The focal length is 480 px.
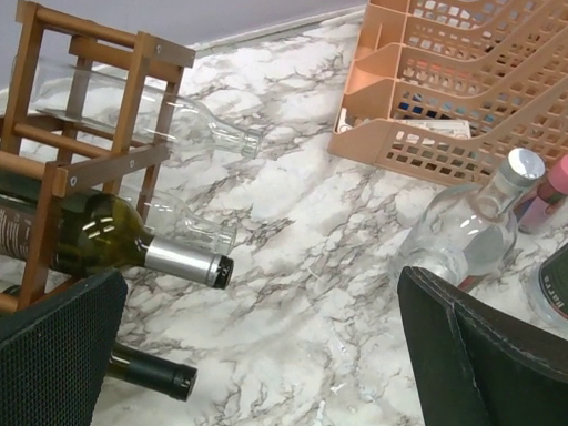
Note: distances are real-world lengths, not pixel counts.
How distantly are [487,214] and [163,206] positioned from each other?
36.3 cm

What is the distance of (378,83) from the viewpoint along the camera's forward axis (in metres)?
0.661

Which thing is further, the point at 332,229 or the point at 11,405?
the point at 332,229

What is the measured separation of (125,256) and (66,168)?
8.7 cm

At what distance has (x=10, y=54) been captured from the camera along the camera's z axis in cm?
64.2

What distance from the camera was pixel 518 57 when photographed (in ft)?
2.191

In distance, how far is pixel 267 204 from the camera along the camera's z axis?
0.621 meters

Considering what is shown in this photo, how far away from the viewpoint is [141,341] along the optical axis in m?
0.506

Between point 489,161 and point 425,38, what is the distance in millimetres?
262

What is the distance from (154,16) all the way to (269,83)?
194 mm

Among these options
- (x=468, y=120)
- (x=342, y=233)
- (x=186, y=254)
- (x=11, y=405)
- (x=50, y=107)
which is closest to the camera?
(x=11, y=405)

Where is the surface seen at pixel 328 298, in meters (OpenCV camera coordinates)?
(0.052, 0.100, 0.560)

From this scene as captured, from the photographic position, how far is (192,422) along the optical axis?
1.539ft

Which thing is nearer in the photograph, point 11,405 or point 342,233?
point 11,405

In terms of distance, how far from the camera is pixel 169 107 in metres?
0.476

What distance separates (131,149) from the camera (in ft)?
1.475

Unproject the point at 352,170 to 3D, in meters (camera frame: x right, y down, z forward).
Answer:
(0.095, -0.059, 0.672)

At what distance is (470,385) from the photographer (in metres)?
0.097

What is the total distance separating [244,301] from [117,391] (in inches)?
6.32

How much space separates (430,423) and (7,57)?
71.2 centimetres

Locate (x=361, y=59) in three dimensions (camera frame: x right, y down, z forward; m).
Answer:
(0.118, -0.235, 0.737)

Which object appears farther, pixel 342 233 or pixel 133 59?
pixel 342 233

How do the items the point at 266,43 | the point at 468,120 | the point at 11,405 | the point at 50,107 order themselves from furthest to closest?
the point at 266,43 > the point at 468,120 > the point at 50,107 > the point at 11,405
